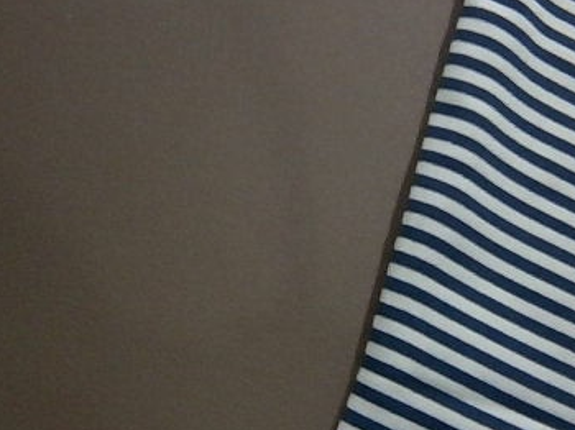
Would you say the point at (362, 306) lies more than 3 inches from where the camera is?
Yes
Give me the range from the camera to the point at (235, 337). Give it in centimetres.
17.4 centimetres
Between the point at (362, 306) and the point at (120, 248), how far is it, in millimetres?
57 millimetres
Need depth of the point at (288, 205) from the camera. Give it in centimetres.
17.9 centimetres
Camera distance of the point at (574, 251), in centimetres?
18.6 centimetres
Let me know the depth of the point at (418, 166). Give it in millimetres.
182 millimetres
